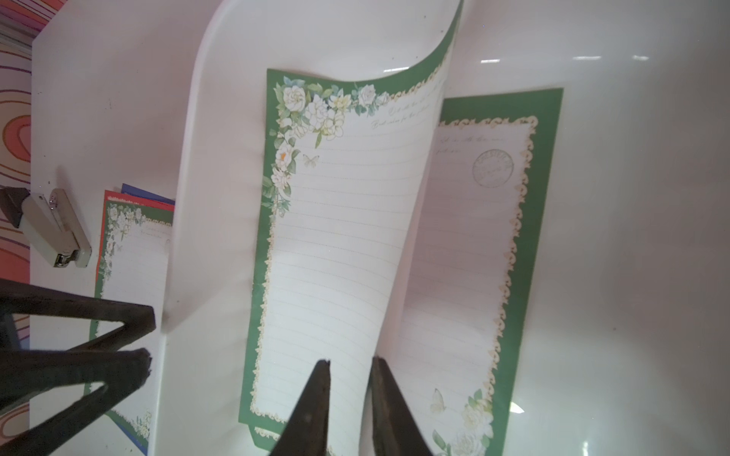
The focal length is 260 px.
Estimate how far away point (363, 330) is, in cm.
17.4
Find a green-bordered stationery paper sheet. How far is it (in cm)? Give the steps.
Location: (427, 236)
Edge pixels: (259, 218), (536, 241)
Span in the image = sqrt((536 - 259)^2 + (241 - 218)^2) = 278 px
Real span ≈ 18.3 cm
Distance = focal length * real span / span in the image = 260 * 18.3 / 278 = 17.1 cm
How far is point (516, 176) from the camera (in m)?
0.138
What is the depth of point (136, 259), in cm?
30.9
